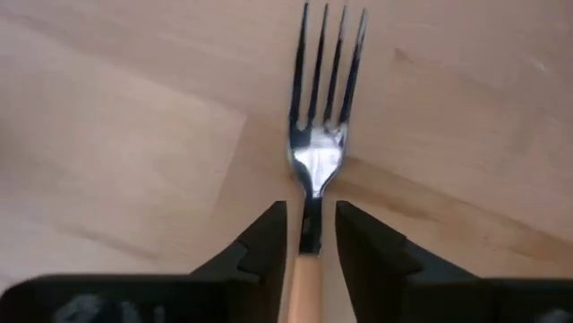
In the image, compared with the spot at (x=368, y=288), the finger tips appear higher.
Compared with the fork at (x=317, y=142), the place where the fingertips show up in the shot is lower.
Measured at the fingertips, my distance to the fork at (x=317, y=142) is 3 cm.
